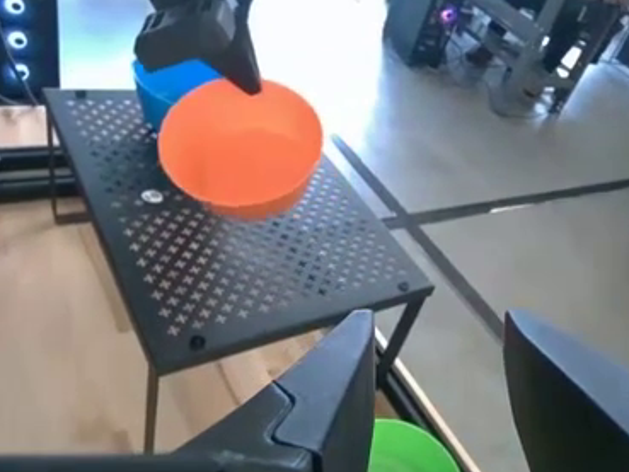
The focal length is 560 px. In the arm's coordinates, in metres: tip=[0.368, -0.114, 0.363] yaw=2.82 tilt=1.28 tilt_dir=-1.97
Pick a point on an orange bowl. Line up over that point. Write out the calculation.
Orange bowl: at (241, 140)
Where the gripper would land: below the picture
Gap right in the picture ≈ -0.101 m
Gap up in the picture ≈ 0.330 m
Picture right, in the arm's axes = (cos(yaw), sin(yaw)) = (cos(2.82), sin(2.82)) = (-0.949, 0.316)
Picture up, in the arm's axes = (-sin(yaw), cos(yaw)) = (-0.316, -0.949)
Move = gap right * picture right + gap up * picture up = -0.101 * (-0.949, 0.316) + 0.330 * (-0.316, -0.949) = (-0.008, -0.345) m
New position = tip + move = (0.368, -0.114) + (-0.008, -0.345) = (0.360, -0.459) m
Distance to move = sqrt((-0.008)^2 + (-0.345)^2) = 0.345 m
Lined up before the move (within 0.02 m)? 0.345 >= 0.02, so no
